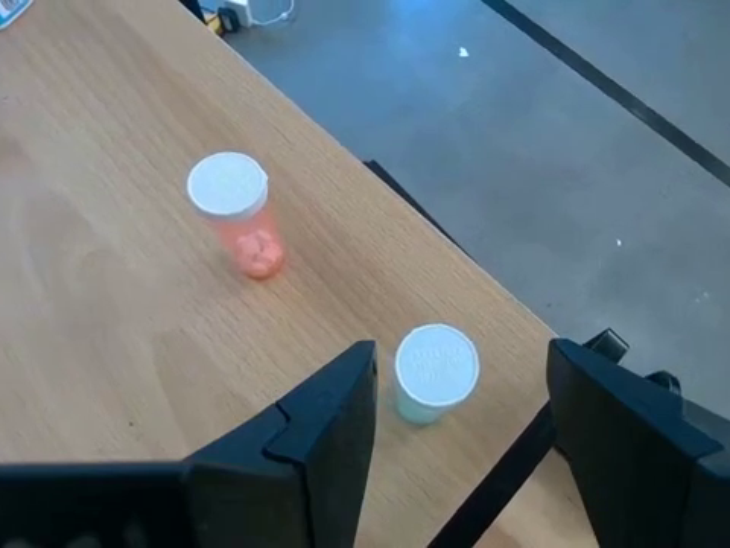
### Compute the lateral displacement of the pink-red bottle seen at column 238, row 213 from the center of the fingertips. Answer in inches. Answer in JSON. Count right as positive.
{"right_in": -2.9}

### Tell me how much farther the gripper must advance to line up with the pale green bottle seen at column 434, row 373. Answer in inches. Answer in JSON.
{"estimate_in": 1.4}

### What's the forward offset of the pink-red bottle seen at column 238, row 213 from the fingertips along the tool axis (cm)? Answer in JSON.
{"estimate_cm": 7.0}

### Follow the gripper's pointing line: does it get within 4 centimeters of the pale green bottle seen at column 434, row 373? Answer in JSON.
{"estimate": true}

